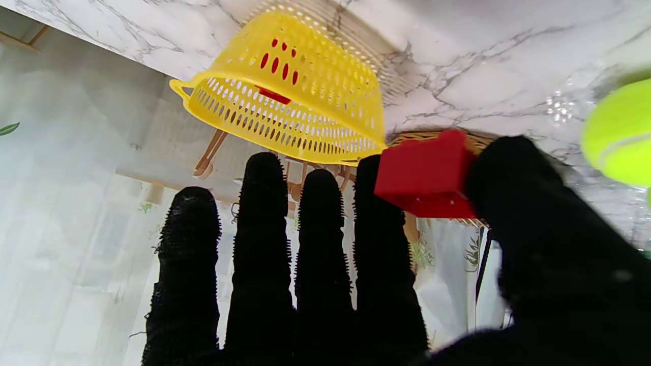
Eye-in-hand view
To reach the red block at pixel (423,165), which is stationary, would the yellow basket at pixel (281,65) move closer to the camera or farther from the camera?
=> closer
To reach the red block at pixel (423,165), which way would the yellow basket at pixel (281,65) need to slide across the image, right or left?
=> right
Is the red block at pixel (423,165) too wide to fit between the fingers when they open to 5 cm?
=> no
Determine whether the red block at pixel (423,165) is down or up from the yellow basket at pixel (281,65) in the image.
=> down
